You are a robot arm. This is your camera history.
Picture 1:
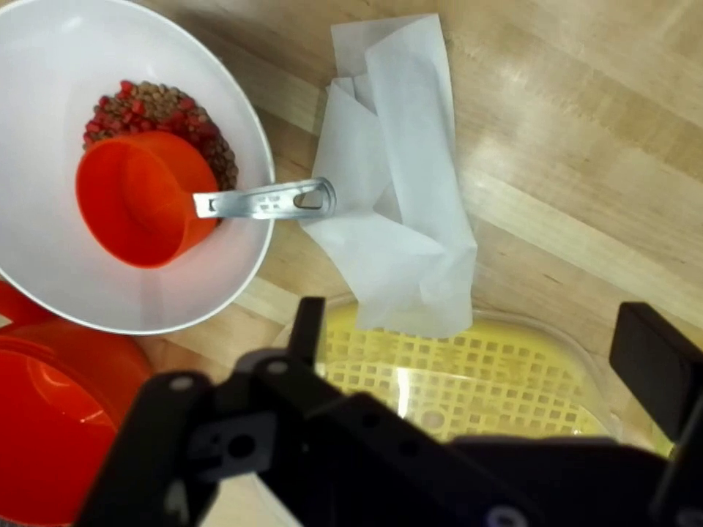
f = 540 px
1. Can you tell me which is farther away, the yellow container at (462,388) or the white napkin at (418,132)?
the yellow container
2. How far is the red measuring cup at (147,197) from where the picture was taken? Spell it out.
thirty-three centimetres
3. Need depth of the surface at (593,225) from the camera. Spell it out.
thirty-three centimetres
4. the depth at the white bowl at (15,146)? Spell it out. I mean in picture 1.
thirty-one centimetres
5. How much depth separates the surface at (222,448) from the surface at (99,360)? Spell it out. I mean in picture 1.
twenty-four centimetres
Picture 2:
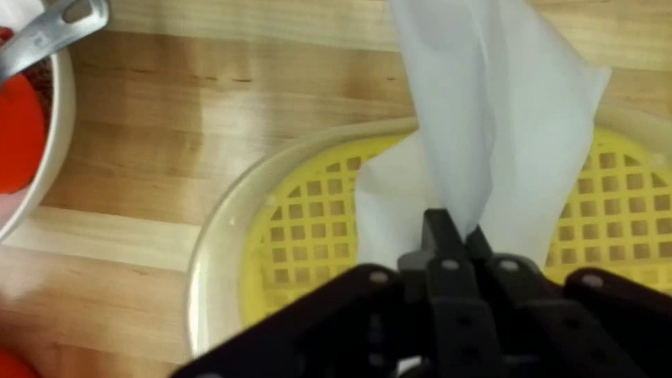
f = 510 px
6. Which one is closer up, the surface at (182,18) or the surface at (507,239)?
the surface at (507,239)
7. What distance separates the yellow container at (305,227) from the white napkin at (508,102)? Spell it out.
thirteen centimetres
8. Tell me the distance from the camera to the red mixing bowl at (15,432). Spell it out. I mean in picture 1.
forty centimetres
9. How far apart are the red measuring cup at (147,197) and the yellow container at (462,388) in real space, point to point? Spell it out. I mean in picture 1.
twenty-four centimetres
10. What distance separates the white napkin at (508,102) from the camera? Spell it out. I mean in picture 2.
sixteen centimetres
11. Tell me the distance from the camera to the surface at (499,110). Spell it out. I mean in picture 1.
thirty-one centimetres
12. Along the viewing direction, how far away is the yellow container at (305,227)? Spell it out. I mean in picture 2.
twenty-six centimetres
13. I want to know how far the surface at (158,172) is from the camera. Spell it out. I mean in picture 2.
twenty-nine centimetres
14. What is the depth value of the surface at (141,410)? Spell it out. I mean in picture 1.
ten centimetres
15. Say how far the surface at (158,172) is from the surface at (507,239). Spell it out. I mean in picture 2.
twenty centimetres
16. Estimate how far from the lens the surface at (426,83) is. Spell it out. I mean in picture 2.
sixteen centimetres
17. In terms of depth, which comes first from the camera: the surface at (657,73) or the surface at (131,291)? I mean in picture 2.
the surface at (657,73)
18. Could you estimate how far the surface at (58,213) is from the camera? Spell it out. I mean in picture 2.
thirty-one centimetres
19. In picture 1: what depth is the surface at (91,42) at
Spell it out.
twenty-nine centimetres
